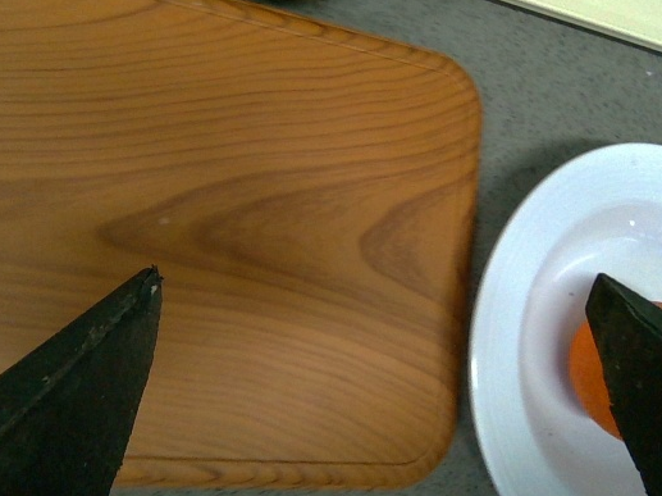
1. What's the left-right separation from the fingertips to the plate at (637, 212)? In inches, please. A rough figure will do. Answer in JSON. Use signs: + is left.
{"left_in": -6}
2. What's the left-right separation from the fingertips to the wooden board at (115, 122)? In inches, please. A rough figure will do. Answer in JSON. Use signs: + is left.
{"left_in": 4}
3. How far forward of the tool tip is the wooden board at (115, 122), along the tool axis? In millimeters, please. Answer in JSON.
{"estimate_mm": 126}
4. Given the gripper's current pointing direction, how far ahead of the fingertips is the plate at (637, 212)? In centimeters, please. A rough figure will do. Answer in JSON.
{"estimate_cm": 16}
